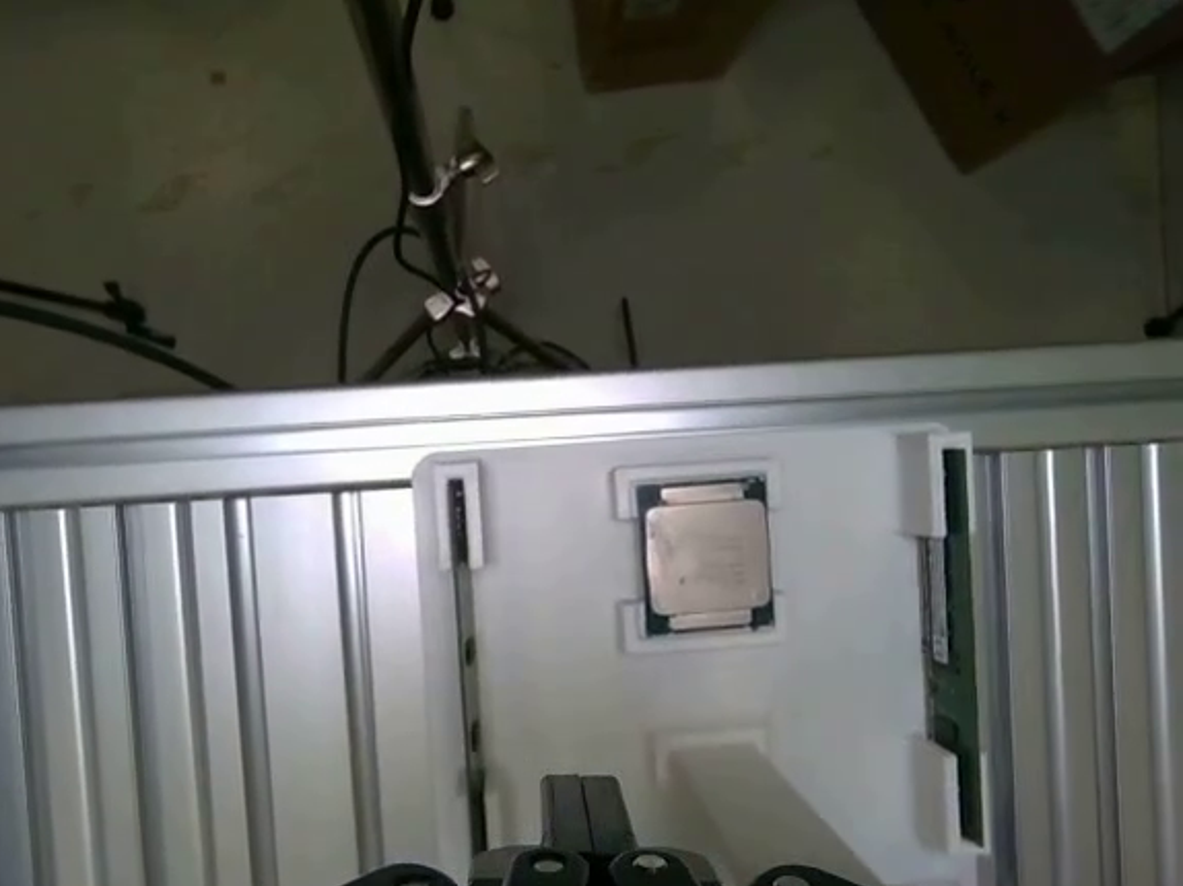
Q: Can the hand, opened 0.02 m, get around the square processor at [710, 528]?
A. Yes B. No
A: B.
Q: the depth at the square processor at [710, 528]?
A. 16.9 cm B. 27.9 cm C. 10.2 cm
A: B.
